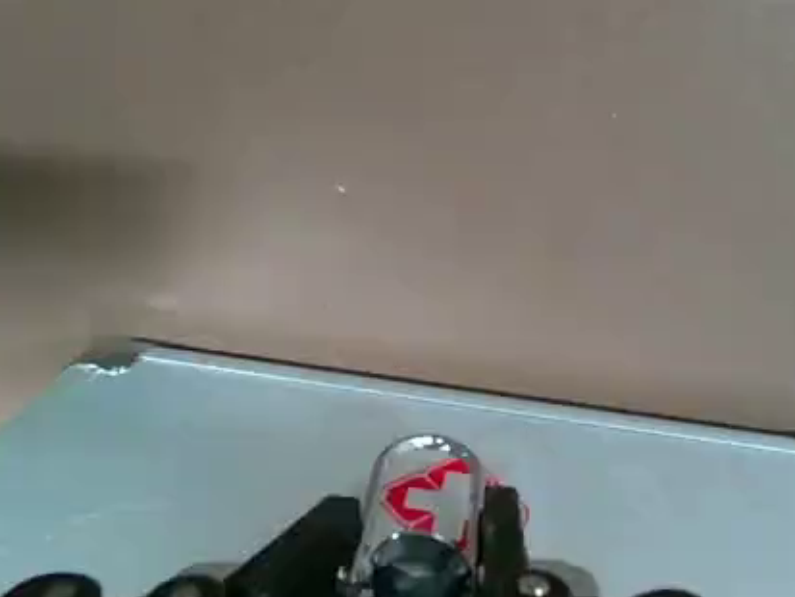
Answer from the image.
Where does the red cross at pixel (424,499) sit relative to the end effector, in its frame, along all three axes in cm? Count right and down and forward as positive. 0.1, -0.3, 0.6
